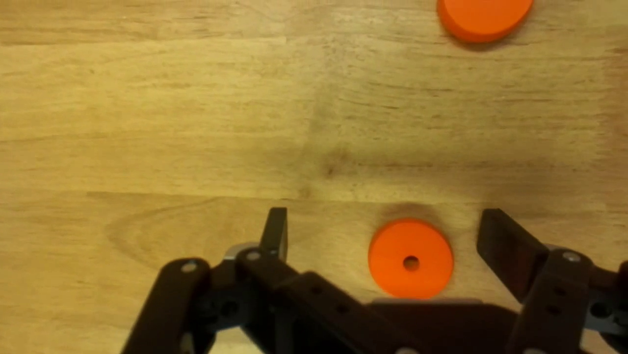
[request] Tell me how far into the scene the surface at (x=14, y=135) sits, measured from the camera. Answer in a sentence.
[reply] That's 19.6 cm.
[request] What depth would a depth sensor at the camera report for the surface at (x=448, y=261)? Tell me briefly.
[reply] Estimated at 15.4 cm.
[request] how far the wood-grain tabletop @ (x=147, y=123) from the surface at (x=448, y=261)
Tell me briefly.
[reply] Straight line: 15.8 cm.
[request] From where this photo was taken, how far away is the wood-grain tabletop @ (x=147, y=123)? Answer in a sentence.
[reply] It's roughly 18.2 cm from the lens.
